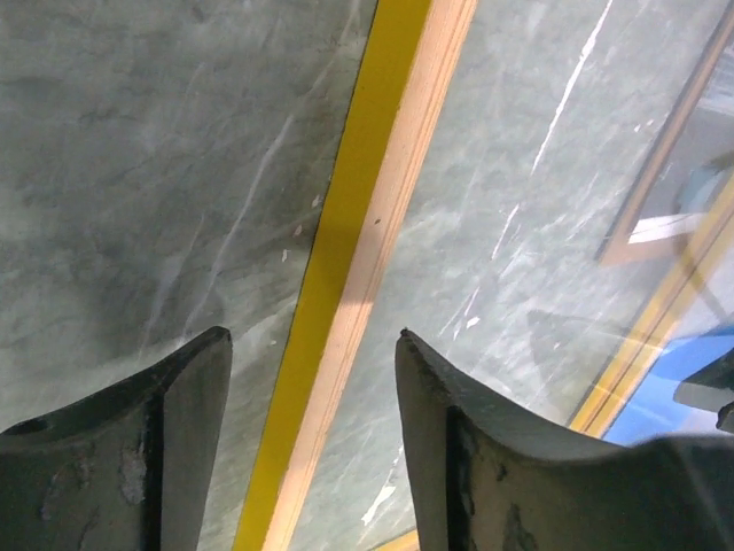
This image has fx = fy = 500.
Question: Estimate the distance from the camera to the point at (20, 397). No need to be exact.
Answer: roughly 127 mm

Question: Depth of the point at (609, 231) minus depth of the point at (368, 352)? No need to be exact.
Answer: roughly 77 mm

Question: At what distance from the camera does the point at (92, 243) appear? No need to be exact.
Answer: roughly 118 mm

